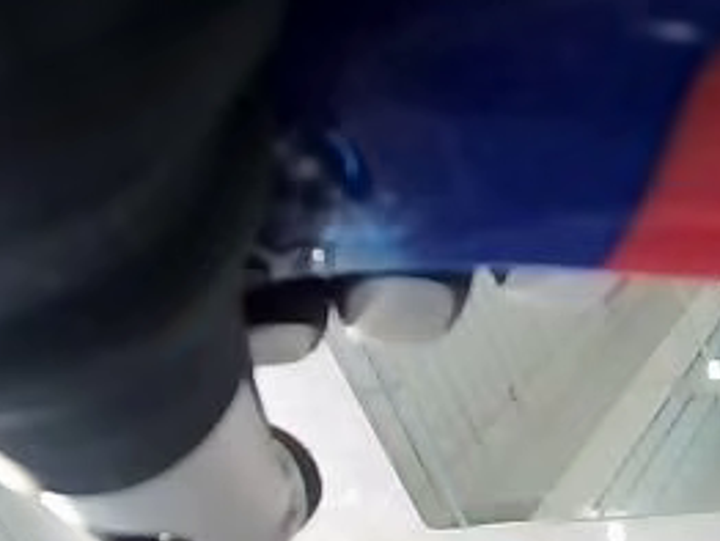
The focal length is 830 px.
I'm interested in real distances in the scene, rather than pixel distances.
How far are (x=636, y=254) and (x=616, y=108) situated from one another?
1.9cm

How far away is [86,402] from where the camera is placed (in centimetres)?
8.6

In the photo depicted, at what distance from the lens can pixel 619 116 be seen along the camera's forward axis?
0.076 metres

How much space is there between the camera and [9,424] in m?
0.088

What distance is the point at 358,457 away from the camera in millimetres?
980

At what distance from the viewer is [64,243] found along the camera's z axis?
0.230ft

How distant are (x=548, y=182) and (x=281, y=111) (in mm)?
27

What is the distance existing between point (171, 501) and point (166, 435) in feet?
0.057

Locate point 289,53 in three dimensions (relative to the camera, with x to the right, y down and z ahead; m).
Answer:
(-0.007, -0.020, 0.081)

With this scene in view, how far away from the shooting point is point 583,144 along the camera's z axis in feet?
0.257

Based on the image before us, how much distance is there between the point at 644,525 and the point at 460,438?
0.208 meters

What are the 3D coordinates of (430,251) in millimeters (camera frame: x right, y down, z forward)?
(8, -2, 98)

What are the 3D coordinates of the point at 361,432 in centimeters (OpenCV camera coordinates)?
(0.2, 18.8, 95.5)

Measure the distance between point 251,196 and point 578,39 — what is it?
3.3 cm

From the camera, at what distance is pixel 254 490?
0.119 meters

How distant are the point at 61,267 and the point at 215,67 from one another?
0.023m

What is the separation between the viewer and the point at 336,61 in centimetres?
8.0

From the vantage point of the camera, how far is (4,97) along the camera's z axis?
52 mm
